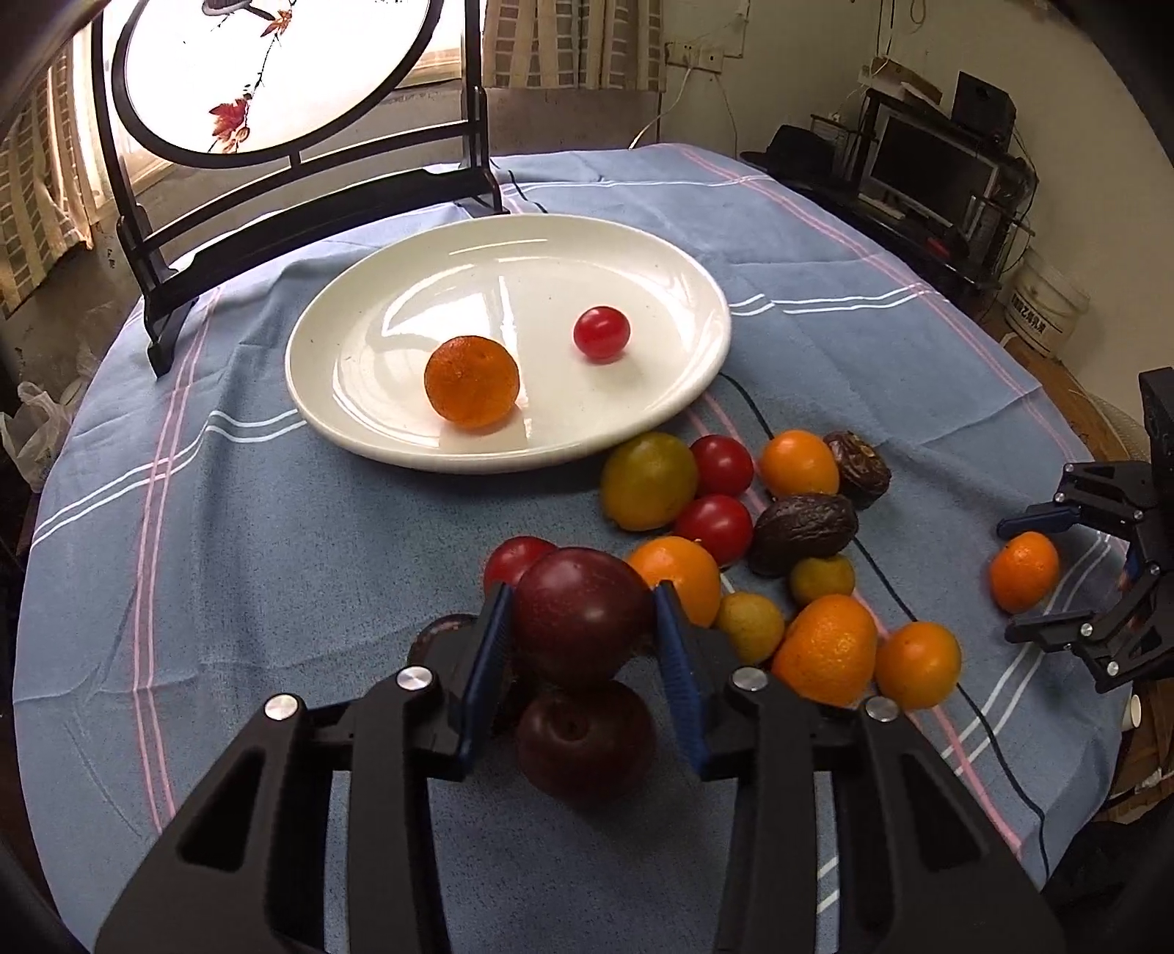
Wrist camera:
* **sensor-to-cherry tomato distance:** 224 mm
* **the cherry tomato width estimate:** 29 mm
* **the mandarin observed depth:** 186 mm
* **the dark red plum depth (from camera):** 105 mm
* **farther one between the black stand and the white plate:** the black stand
